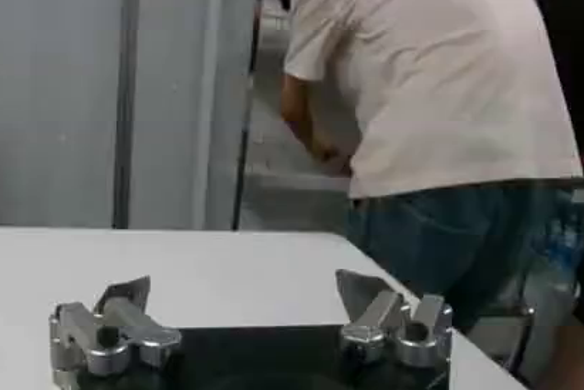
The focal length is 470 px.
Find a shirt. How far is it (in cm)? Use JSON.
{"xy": [415, 13], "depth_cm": 72.7}
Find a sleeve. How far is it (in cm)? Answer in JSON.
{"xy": [320, 9], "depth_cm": 88.7}
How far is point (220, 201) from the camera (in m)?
1.36
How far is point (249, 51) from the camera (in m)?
1.07
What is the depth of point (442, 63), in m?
0.68
